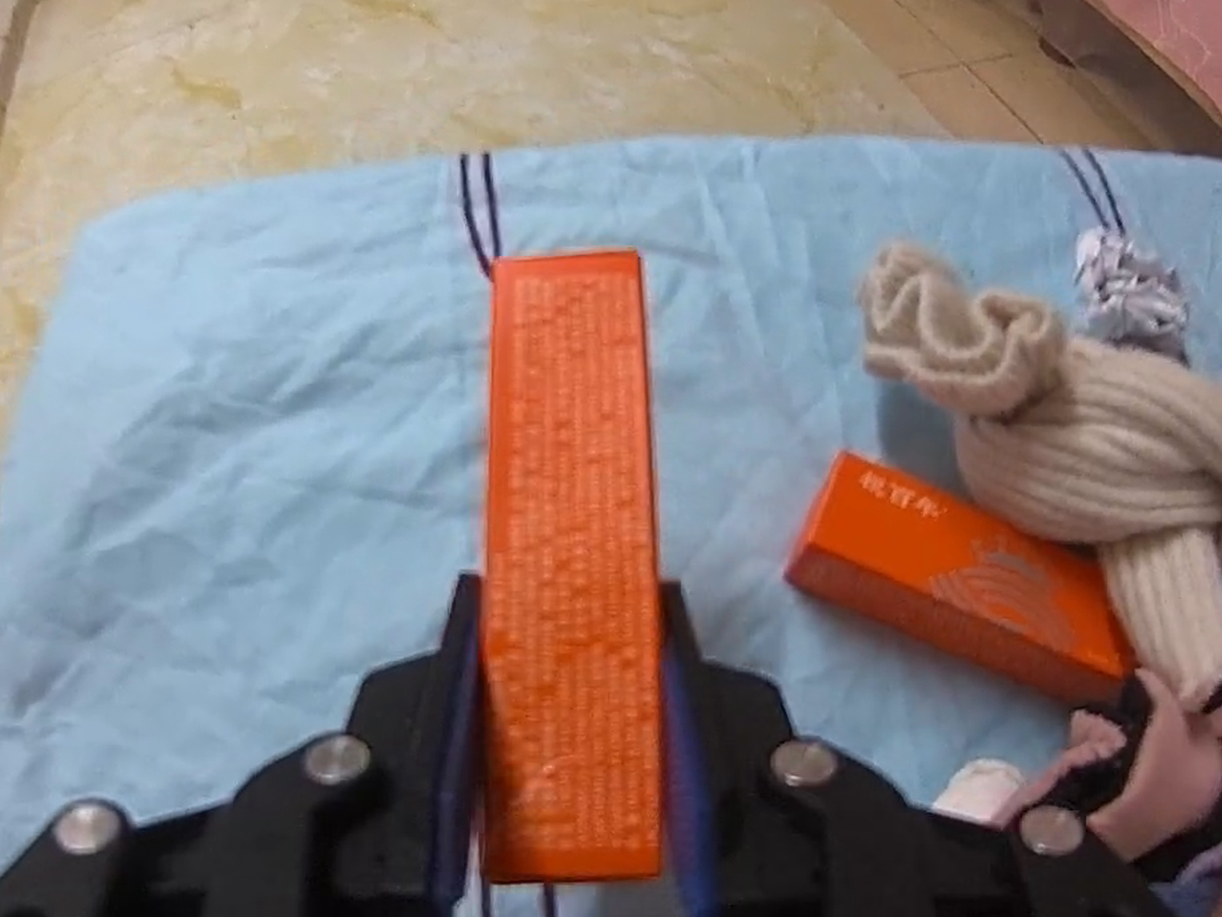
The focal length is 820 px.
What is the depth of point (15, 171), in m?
1.382
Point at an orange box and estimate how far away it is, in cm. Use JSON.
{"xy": [571, 560], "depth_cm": 10.7}
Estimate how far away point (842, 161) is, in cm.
23.4
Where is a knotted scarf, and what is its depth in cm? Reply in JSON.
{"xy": [1086, 441], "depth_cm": 13.5}
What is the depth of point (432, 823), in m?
0.073
